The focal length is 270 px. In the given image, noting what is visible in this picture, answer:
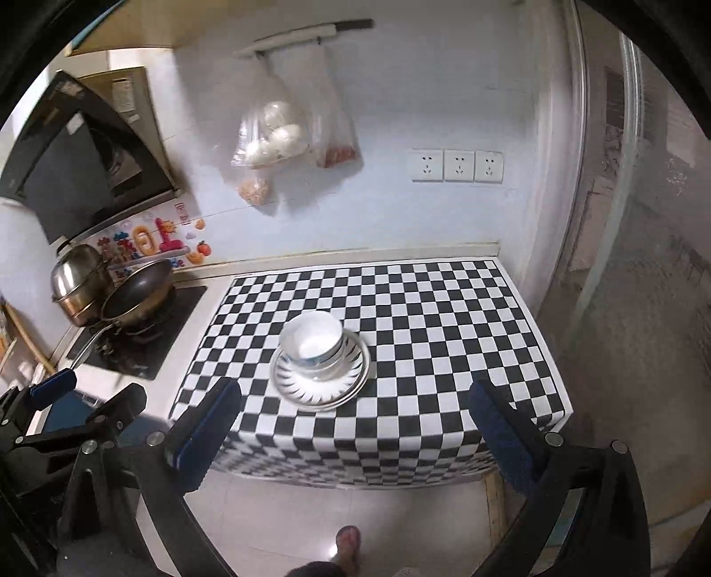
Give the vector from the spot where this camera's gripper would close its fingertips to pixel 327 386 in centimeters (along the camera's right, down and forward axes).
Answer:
(-5.3, 13.8, 40.2)

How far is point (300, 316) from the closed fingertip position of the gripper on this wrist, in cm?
43.3

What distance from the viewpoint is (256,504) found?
3.196 feet

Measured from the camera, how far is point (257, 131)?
0.528 metres

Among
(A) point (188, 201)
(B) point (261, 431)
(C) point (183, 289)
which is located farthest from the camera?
(C) point (183, 289)

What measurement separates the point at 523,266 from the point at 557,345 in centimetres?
26.8

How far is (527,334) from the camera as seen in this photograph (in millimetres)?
588

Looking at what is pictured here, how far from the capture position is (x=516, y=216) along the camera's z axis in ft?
2.394

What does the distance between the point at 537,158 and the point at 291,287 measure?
82.3 centimetres

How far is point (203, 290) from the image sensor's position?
0.906m

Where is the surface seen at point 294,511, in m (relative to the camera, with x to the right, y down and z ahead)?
(-0.266, 0.963, 0.953)

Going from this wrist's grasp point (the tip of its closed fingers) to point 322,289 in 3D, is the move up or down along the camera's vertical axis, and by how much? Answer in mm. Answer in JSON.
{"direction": "up", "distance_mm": 68}

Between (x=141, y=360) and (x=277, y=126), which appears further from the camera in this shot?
(x=141, y=360)

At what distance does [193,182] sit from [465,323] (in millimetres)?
925

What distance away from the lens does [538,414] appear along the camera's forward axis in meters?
0.429

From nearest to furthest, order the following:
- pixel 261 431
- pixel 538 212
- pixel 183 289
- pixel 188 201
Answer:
pixel 261 431 < pixel 538 212 < pixel 188 201 < pixel 183 289

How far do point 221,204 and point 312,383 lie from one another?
0.648m

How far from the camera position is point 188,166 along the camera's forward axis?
0.690 metres

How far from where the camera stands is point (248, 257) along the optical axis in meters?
0.931

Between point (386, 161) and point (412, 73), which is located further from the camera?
point (386, 161)

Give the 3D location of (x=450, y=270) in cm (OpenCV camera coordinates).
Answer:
(30.4, -9.3, 81.7)

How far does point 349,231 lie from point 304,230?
14.5 centimetres

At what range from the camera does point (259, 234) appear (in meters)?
0.863

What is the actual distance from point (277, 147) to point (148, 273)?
706 millimetres

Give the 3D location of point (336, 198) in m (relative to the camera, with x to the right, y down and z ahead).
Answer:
(-0.051, -0.301, 0.771)

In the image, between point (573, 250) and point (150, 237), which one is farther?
point (150, 237)

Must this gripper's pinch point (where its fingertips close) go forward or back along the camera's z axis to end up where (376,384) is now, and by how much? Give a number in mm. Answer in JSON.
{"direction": "forward", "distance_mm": 426}
